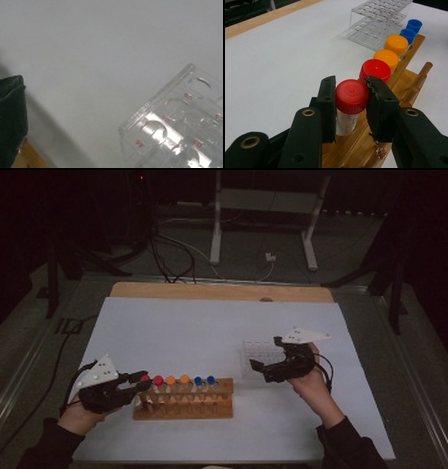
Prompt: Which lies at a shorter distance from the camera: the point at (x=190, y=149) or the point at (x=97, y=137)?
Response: the point at (x=190, y=149)

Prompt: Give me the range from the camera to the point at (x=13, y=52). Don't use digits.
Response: three hundred forty-one millimetres

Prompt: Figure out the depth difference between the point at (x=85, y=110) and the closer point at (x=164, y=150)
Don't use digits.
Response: one hundred twelve millimetres

